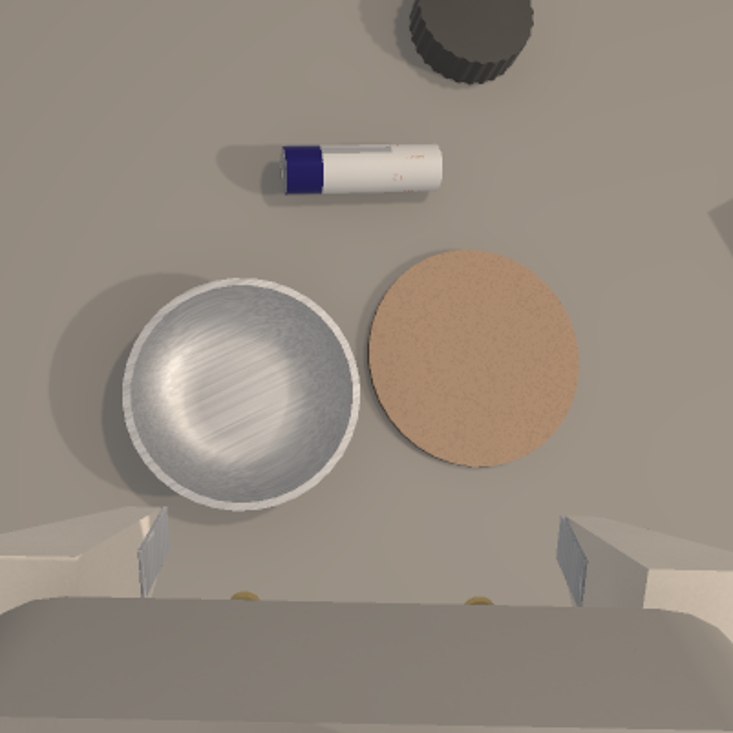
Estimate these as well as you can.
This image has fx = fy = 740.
Based on this photo, what's the distance between the cap at column 470, row 19 and the bowl at column 242, row 393? Answer in centimetres. A rough figure will do. Leave out the unit. Answer: 20
Could you work out the distance between the coaster at column 472, row 359 and the battery at column 361, row 169? Answer in centimetres. A rough figure will do. Leave out the unit. Answer: 10
So how far away from us is the battery at column 361, row 169 in this picture? Answer in centimetres. A rough figure will do. Leave out the unit. Answer: 32
Can you tell how far the bowl at column 242, row 393 is from the camera? Answer in centimetres. A rough figure will do. Leave out the unit. Answer: 31
Please give distance of the spot at pixel column 286, row 428 from the spot at pixel column 536, row 174. Answer in centimetres. A rough figure will do. Leave out the unit. Answer: 17
